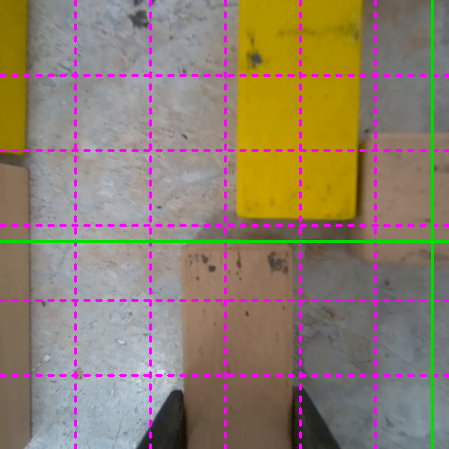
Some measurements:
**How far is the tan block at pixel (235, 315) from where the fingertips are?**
Around 3.3 cm, I'd say.

